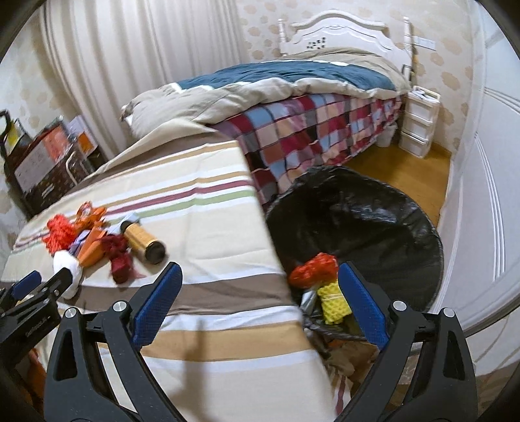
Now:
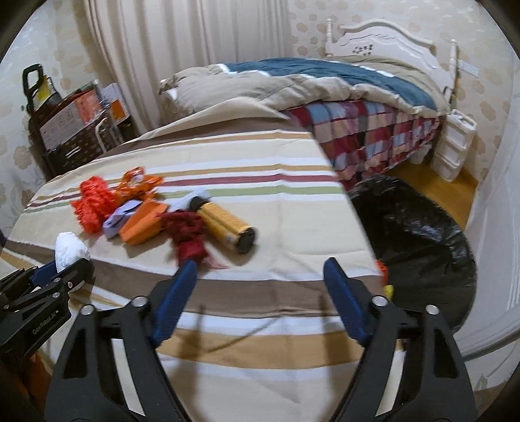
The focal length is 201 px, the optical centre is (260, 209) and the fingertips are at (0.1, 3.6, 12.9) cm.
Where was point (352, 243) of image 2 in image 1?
[252, 243]
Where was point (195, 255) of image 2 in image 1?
[120, 269]
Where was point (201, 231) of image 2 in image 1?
[126, 249]
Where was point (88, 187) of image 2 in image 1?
[53, 224]
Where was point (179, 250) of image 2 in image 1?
[112, 266]
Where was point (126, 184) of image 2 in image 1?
[79, 218]
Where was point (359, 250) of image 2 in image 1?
[259, 249]
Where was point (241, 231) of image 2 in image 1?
[148, 245]
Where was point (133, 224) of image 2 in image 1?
[85, 250]
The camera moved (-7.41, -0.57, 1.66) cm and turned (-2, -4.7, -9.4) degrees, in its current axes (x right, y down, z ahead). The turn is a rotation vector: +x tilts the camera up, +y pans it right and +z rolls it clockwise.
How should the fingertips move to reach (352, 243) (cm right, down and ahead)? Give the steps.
In image 1: (252, 243)
Lens distortion: too large to triangulate
Estimated depth ≈ 15.1 cm
Right of the camera ≈ 7.5 cm
Down from the camera ≈ 2.8 cm
From the fingertips = (right, down, depth) - fingertips = (7.5, 2.8, 15.1) - (0.1, 3.6, 12.9) = (7.4, -0.8, 2.2) cm
Between the fingers? no
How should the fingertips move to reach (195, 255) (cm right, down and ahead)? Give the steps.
In image 1: (120, 269)
Lens distortion: too large to triangulate
Estimated depth ≈ 13.7 cm
Right of the camera ≈ -4.7 cm
Down from the camera ≈ 3.3 cm
From the fingertips = (right, down, depth) - fingertips = (-4.7, 3.3, 13.7) - (0.1, 3.6, 12.9) = (-4.8, -0.3, 0.8) cm
Between the fingers? maybe
